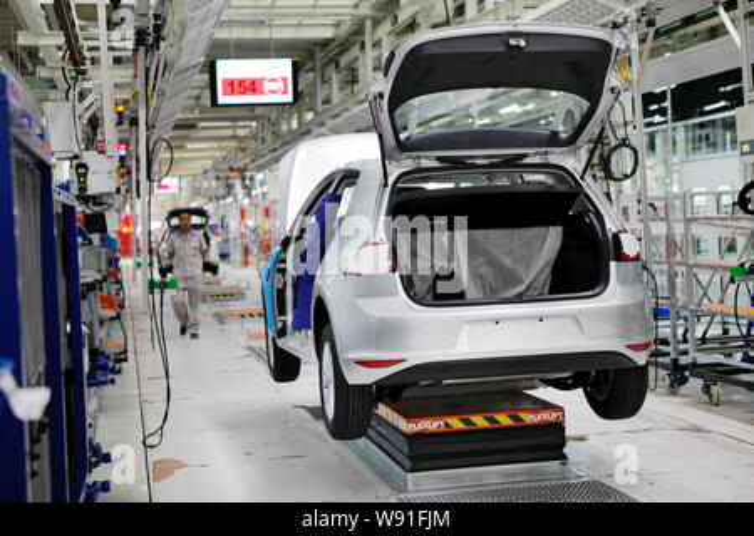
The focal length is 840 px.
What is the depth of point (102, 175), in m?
5.781
